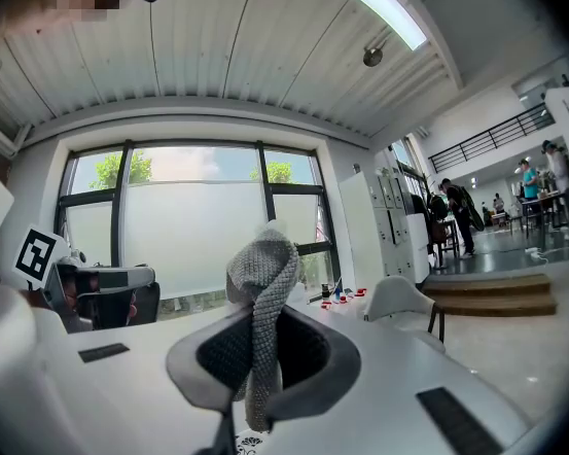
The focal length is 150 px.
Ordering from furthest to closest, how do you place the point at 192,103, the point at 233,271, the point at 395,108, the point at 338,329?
1. the point at 395,108
2. the point at 192,103
3. the point at 233,271
4. the point at 338,329

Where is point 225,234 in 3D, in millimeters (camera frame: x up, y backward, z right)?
(-73, -1583, -624)

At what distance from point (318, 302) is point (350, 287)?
1.544ft

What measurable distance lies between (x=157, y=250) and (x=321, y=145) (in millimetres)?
2475

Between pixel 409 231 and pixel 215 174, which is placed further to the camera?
pixel 409 231

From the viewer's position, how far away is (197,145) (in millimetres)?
1540

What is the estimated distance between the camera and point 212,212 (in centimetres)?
154.5

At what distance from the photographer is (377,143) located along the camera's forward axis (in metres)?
2.397

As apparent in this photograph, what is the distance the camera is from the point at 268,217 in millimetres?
1754

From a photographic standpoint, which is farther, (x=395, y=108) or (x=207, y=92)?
(x=395, y=108)

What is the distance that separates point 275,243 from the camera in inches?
4.08

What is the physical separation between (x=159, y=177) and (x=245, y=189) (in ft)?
3.194

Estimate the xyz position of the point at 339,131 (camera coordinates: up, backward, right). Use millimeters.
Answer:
(1467, -2113, 856)

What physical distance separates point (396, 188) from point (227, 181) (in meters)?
2.217

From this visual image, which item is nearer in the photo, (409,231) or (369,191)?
(369,191)

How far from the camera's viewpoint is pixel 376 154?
2598mm

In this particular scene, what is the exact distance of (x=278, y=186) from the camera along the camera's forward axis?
1.884 meters

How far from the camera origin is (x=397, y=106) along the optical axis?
169.3 cm

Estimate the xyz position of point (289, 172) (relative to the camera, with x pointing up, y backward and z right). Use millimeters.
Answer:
(768, -2100, 78)

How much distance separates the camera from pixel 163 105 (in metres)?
1.061

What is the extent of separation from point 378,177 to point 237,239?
6.042 ft

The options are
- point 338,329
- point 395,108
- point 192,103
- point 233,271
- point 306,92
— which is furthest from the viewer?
point 395,108

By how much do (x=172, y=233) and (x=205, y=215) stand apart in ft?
1.264
